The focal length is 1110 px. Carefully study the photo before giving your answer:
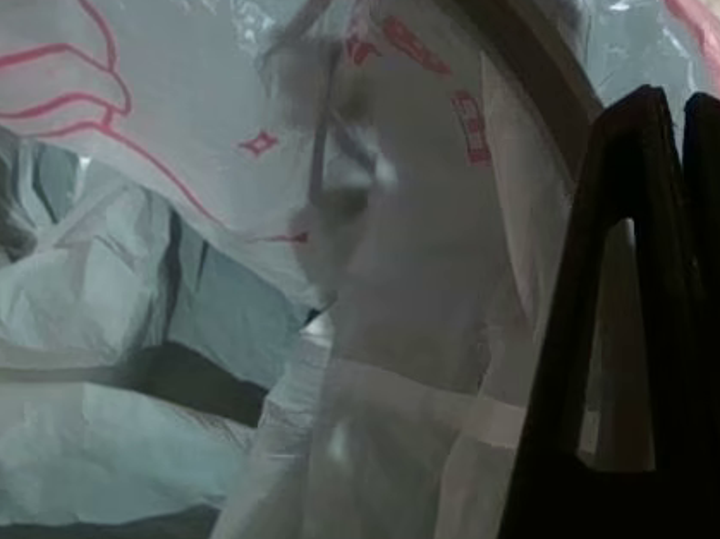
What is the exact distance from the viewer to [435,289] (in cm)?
26.4

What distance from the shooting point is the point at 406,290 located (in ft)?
0.891

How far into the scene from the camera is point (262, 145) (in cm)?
29.2

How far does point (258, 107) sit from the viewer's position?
285 millimetres
